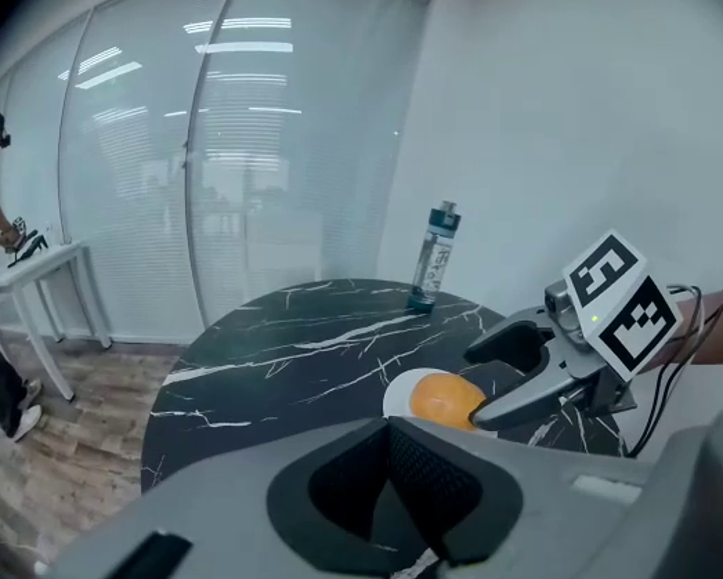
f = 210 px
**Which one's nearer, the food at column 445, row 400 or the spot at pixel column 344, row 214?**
That's the food at column 445, row 400.

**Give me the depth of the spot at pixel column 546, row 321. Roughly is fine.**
About 16 cm.

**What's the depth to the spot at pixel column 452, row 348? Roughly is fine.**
Estimated at 37 cm.

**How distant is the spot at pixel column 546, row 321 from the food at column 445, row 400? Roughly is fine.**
My estimate is 13 cm.

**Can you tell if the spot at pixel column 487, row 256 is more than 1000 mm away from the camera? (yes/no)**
No.

